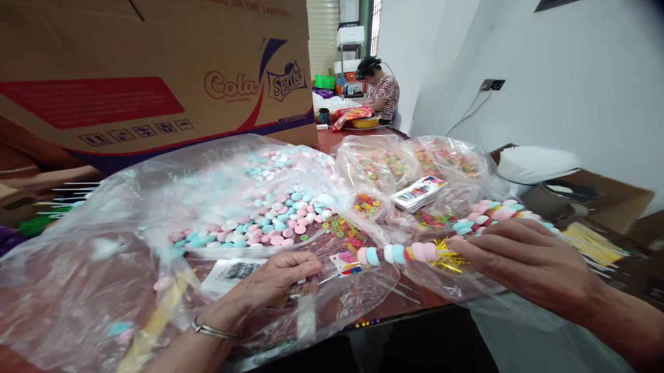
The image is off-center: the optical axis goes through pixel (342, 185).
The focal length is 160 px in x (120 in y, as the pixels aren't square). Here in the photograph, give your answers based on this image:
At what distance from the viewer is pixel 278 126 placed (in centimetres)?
64.6

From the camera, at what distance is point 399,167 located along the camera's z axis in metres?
0.491

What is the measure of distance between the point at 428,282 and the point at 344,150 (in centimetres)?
42.6

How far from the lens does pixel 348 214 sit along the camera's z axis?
0.363 metres

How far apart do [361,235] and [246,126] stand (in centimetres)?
57.3

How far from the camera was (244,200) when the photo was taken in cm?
38.0

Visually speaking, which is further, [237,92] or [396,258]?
[237,92]

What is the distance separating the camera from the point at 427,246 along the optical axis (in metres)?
0.188

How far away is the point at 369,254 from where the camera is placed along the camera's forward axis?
211mm

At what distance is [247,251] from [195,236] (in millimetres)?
130

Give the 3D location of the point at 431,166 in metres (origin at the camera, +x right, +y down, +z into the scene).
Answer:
(0.287, -0.083, 0.524)

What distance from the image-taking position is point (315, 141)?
2.735 feet

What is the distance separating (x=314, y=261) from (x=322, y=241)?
0.132 metres

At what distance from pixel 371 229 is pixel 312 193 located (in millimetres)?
178

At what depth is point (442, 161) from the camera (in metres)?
0.486

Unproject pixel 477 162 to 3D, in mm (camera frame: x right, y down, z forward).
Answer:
(396, -90, 478)

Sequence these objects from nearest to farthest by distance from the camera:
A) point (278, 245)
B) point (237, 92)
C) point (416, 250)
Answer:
point (416, 250)
point (278, 245)
point (237, 92)

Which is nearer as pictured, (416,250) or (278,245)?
(416,250)

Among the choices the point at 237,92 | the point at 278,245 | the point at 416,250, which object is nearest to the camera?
the point at 416,250

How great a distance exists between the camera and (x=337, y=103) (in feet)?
5.051

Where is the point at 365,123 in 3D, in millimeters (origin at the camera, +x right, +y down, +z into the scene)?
(150, -534, 1046)

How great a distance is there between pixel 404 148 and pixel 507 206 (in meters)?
0.327

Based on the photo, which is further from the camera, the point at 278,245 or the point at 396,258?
the point at 278,245
